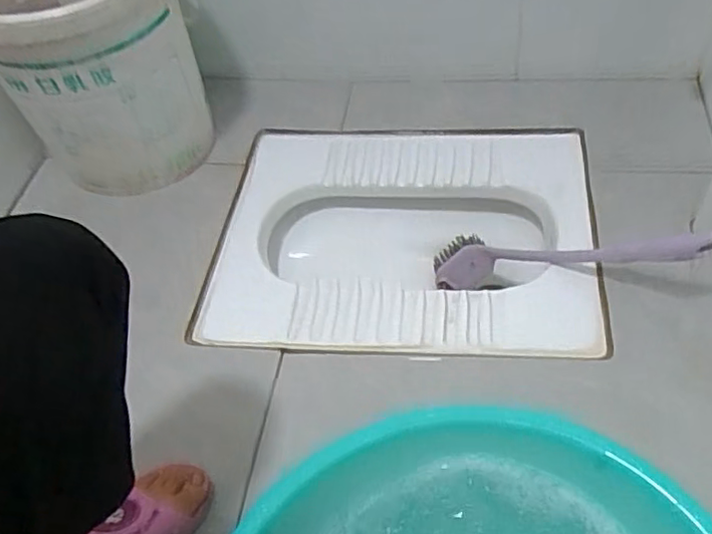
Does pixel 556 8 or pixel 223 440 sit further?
pixel 556 8

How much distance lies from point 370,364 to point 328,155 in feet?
1.42

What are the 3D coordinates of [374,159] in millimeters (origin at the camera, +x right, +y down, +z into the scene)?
(33, -184, 1072)

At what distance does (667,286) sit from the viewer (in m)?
0.77

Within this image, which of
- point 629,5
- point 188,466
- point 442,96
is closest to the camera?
point 188,466

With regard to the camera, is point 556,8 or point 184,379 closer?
point 184,379

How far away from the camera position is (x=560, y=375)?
2.377ft

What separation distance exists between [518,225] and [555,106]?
12.13 inches

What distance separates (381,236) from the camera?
3.491 feet

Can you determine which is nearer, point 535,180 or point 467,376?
point 467,376

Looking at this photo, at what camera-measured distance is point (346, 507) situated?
0.55 metres

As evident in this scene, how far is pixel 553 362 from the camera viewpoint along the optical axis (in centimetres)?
73.3

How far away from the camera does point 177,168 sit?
1.00 meters

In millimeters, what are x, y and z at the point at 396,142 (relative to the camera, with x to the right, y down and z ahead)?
(70, -210, 1050)

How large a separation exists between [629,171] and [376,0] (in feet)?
1.71

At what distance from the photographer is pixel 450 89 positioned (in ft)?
3.91

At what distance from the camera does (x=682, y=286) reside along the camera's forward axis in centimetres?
76.4

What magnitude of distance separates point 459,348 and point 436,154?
41.5 cm

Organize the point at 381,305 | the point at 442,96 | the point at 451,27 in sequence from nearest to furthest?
the point at 381,305, the point at 451,27, the point at 442,96

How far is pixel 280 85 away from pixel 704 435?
3.112ft

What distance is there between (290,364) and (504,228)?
0.43m

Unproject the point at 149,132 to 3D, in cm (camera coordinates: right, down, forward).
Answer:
(-29.8, -19.3, 93.8)

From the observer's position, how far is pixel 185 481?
0.67 meters
